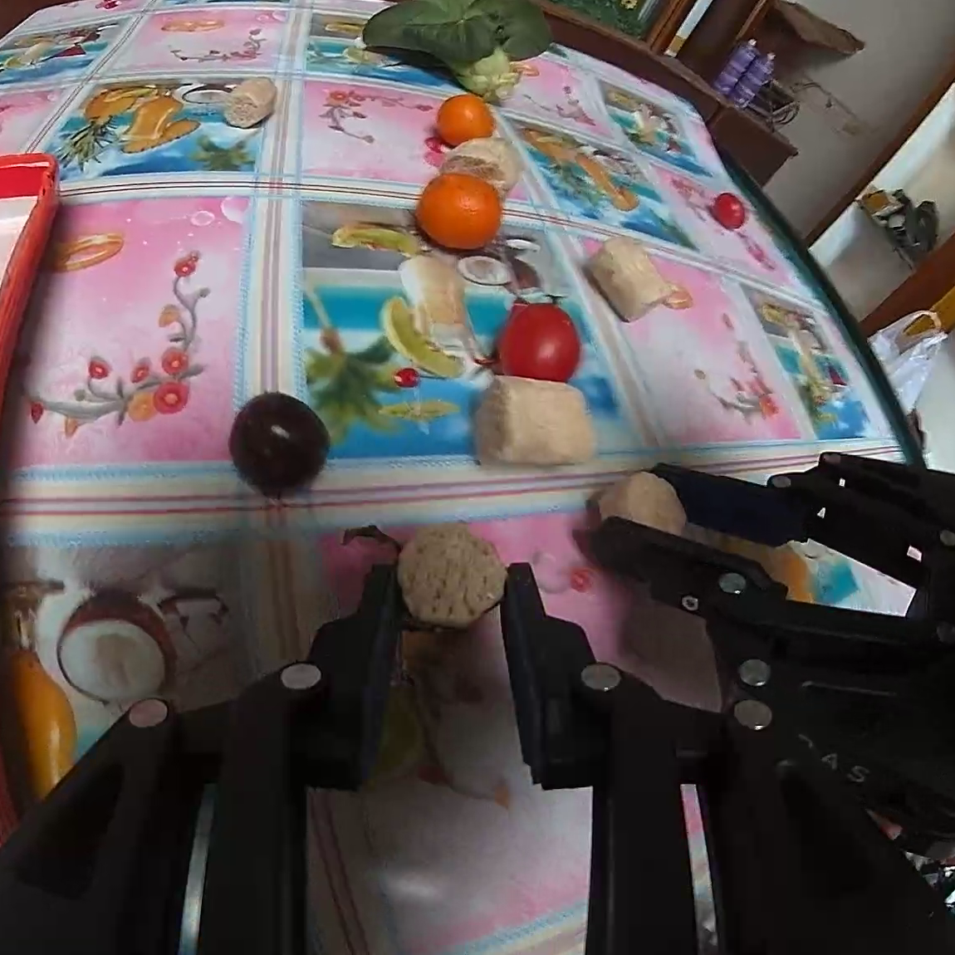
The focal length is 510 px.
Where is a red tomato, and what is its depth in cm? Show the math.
Location: (540, 341)
Opposite edges: (500, 337), (580, 344)
Apparent size = √((580 - 500)² + (344 - 337)²) = 80 px
True size ≈ 2.7 cm
Distance = focal length × true size / apparent size = 510 × 2.7 / 80 = 17.2 cm
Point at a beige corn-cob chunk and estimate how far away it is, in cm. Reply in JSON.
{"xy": [623, 271], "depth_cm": 21.0}
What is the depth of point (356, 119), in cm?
24.5
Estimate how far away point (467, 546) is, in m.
0.11
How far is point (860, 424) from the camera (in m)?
0.29
